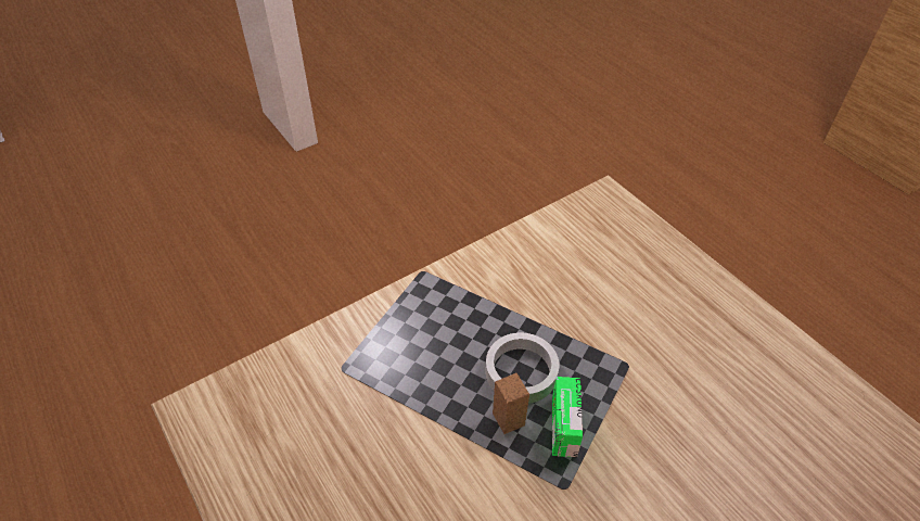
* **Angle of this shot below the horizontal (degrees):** 48
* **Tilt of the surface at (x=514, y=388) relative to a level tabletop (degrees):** 0
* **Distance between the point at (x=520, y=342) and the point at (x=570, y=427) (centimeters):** 16
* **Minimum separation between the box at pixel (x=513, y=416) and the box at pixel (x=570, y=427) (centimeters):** 3
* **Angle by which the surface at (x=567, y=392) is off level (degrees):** 0
